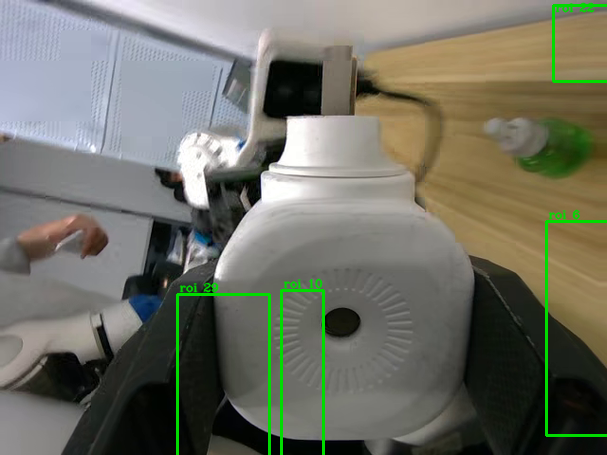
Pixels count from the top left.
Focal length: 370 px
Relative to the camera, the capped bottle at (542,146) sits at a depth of 0.27 m.
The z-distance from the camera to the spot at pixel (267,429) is 0.09 m.
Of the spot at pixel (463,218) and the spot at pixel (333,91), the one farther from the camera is the spot at pixel (463,218).
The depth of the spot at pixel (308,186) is 0.08 m.
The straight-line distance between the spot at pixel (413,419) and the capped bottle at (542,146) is 0.25 m.
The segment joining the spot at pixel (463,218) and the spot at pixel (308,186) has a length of 0.38 m.
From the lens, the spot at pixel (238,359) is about 0.08 m away.
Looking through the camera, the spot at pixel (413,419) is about 0.08 m away.
